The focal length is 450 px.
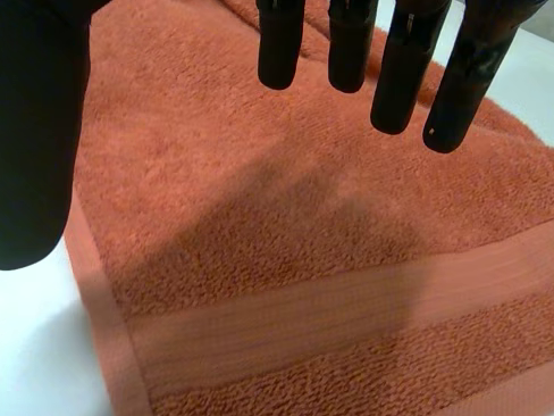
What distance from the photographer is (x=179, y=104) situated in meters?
0.246

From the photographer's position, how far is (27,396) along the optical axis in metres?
0.128

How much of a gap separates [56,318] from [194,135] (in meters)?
0.117

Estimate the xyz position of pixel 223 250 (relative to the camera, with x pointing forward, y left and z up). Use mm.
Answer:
(181, 22, -17)

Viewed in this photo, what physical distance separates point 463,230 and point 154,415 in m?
0.169

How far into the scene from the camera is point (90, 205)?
0.183 metres

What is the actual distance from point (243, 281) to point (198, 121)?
104 millimetres

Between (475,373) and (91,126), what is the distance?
20.1cm

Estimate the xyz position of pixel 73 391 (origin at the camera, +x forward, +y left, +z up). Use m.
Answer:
(0.131, 0.061, -0.055)

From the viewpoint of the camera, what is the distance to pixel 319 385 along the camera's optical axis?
0.489 ft

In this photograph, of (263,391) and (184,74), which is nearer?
(263,391)

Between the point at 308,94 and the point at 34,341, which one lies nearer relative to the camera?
the point at 34,341

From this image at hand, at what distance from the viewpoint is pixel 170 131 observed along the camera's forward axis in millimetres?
229

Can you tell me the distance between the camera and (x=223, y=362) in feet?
0.482

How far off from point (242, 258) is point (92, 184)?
7.3cm

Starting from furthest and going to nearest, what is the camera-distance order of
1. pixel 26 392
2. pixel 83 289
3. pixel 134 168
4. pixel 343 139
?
pixel 343 139
pixel 134 168
pixel 83 289
pixel 26 392

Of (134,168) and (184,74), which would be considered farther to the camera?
(184,74)

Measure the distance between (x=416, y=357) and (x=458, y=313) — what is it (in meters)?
0.034

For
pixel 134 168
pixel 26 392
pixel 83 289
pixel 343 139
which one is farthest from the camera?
pixel 343 139

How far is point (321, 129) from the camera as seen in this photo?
0.257m

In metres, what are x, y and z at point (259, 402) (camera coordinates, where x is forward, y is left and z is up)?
(0.140, 0.006, -0.062)

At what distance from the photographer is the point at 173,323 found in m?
0.154

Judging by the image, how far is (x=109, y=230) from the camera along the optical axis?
175 millimetres
